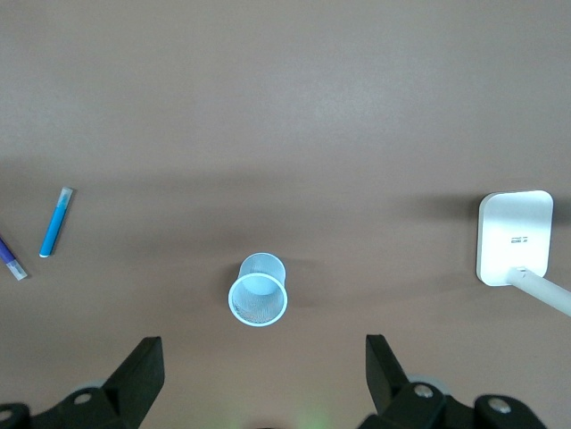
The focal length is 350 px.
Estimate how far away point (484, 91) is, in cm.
55.0
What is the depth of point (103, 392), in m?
0.109
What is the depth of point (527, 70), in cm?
54.3
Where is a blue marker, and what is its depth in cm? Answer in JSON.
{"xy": [60, 209], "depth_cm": 57.9}
